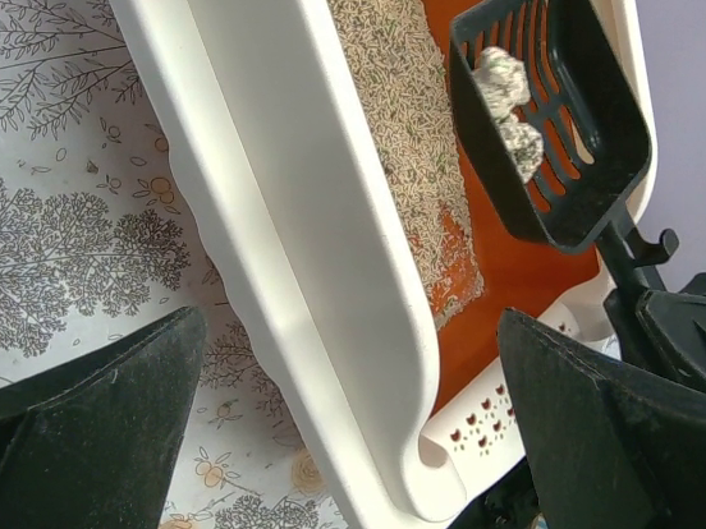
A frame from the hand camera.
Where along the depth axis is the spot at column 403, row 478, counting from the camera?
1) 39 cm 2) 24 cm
2

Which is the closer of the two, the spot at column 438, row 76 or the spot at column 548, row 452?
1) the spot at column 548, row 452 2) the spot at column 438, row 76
1

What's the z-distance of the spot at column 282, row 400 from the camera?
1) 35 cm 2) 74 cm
1

